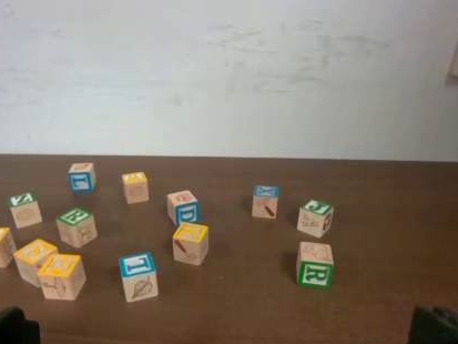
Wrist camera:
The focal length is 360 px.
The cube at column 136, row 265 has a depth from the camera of 13 inches.
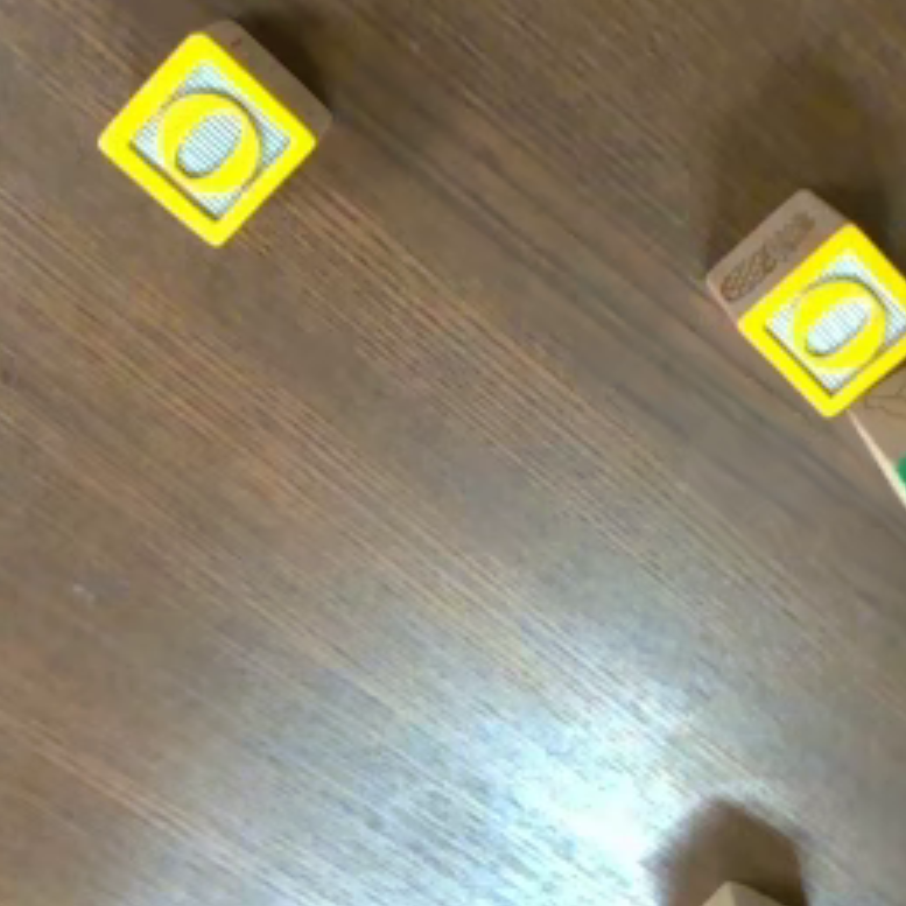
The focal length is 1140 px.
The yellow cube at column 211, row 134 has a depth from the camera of 8 inches.
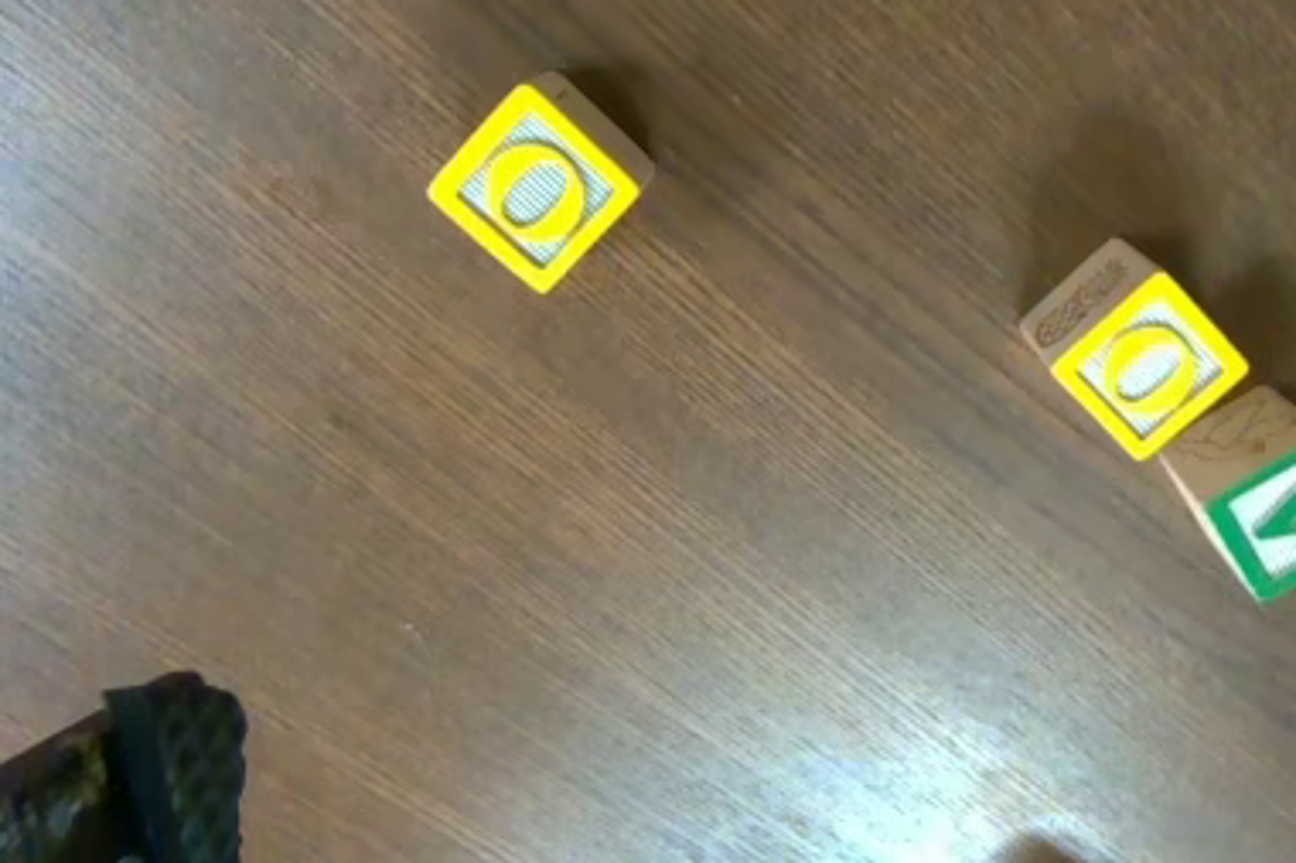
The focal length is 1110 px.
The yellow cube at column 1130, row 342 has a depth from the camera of 9 inches.
